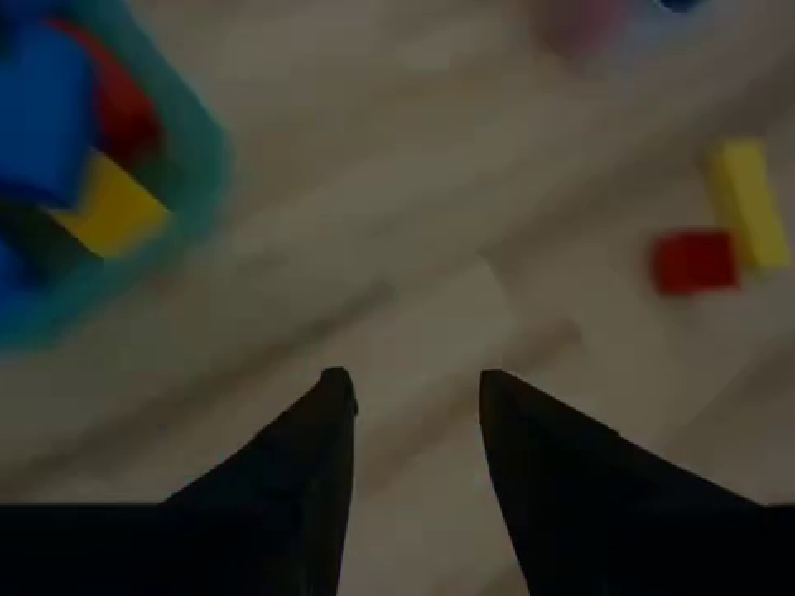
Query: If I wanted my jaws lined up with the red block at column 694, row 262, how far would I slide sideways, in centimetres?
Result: Right 15.4 centimetres
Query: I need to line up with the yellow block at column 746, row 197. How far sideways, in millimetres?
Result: Right 197 millimetres
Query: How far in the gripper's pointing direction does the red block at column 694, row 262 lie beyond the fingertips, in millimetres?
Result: 167 millimetres
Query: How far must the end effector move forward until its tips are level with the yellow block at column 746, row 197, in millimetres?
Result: 202 millimetres
